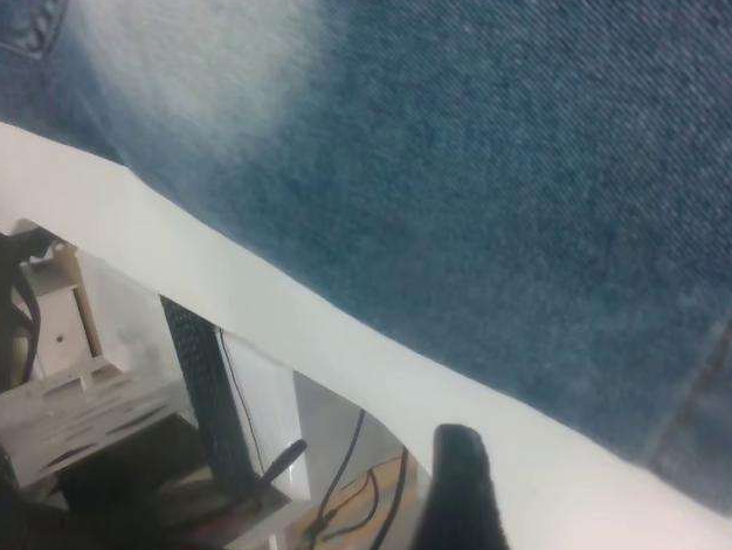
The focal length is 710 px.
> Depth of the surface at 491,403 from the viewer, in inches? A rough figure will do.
about 7 inches
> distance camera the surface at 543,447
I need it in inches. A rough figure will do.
about 7 inches
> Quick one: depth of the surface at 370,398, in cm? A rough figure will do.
about 22 centimetres
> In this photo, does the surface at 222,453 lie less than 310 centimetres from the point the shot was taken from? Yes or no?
yes
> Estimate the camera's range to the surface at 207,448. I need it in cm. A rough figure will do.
about 138 centimetres
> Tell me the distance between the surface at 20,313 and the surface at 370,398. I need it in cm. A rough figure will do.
about 244 centimetres
